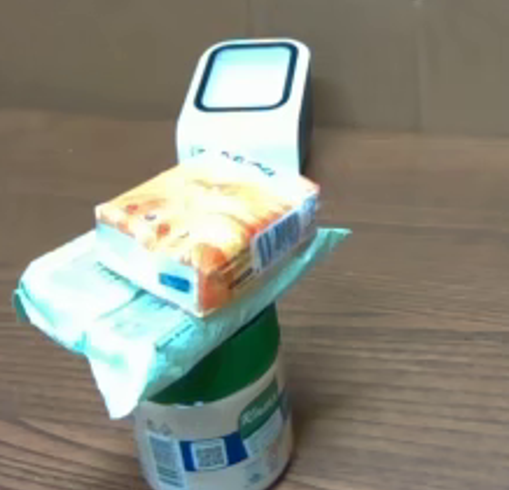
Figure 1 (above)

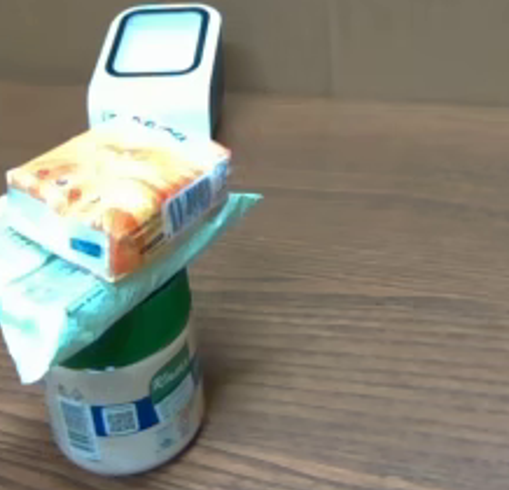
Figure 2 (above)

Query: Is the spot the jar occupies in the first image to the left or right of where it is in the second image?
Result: right
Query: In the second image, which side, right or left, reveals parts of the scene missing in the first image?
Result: right
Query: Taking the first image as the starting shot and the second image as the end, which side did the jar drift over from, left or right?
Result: right
